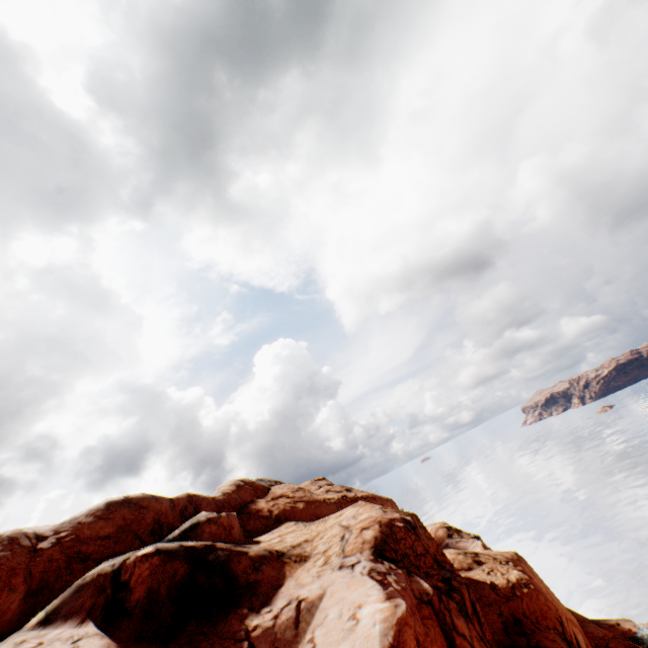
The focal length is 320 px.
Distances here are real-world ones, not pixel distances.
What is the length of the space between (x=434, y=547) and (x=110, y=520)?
21272 mm

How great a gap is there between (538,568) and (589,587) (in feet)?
39.0

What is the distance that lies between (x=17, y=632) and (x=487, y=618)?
24341 mm

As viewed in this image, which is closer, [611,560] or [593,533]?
[611,560]

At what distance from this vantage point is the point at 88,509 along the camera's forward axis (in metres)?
21.5

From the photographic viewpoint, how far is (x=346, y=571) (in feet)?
55.0

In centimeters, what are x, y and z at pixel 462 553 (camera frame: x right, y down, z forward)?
(1164, 1932, 2730)

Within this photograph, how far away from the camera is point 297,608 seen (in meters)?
15.1

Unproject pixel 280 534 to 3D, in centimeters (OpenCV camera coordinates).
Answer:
(-320, 1564, 2412)

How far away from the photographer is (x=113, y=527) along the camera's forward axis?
20.5 meters

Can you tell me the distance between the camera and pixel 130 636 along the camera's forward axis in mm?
13922

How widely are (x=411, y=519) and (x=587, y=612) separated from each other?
40457 millimetres

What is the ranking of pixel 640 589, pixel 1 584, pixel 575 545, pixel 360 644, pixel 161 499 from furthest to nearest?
pixel 575 545
pixel 640 589
pixel 161 499
pixel 1 584
pixel 360 644

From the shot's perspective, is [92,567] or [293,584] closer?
[293,584]

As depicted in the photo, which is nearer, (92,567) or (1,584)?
(1,584)

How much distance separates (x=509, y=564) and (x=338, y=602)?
1947 cm

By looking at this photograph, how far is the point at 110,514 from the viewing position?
2117cm

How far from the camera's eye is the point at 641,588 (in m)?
39.8

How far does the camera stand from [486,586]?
868 inches

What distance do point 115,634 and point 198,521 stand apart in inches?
301

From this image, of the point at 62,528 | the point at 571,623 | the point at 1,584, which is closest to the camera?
the point at 1,584

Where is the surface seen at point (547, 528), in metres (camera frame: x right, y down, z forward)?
(46.17, 42.19, 67.00)

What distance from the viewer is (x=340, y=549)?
19062 millimetres
